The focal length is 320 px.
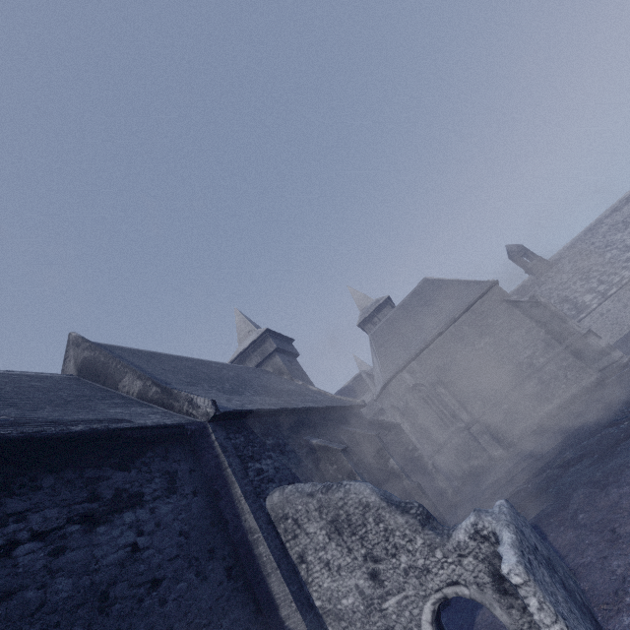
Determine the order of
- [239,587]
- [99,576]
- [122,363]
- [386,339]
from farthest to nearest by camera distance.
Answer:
[386,339], [122,363], [239,587], [99,576]

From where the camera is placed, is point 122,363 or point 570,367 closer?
point 122,363

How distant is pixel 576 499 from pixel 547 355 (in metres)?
11.9

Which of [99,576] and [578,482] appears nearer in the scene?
[99,576]

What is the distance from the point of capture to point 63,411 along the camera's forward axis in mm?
6516

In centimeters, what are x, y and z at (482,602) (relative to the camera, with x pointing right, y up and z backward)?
(280, -480, -525)

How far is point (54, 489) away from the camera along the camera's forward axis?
5.12m

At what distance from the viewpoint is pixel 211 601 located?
227 inches

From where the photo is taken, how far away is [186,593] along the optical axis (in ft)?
18.1

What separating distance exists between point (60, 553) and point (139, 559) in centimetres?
122

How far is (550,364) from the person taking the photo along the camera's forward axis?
17938 mm

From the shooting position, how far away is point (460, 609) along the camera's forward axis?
7.89 m

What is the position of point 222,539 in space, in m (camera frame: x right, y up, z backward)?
(-2.00, -4.90, -6.86)

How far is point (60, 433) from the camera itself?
5828 mm

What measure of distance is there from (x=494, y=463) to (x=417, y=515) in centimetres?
1572

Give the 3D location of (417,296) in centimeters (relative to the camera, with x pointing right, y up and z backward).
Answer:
(820, 145, -2512)

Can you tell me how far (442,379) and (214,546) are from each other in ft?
59.0

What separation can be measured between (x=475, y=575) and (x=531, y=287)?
35.4 metres

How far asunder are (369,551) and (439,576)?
1.29 metres

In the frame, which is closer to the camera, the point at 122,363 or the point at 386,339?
the point at 122,363

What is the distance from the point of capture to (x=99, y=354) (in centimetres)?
1077

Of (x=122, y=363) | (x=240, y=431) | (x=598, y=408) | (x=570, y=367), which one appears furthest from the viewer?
(x=570, y=367)

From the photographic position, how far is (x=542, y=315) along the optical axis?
18.1 m
